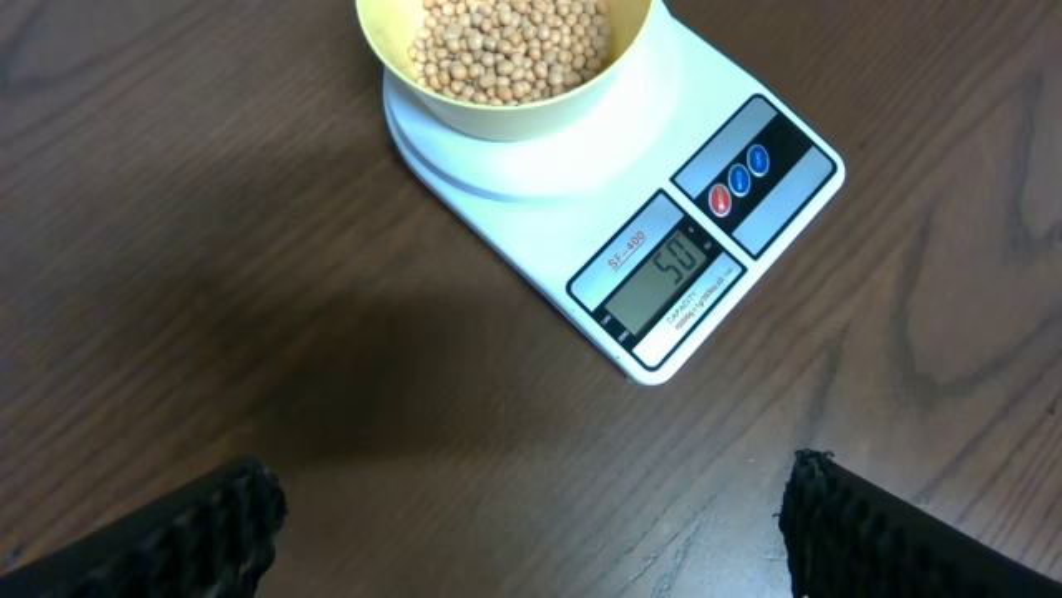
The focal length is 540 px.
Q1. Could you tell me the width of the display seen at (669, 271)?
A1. 0.019 m

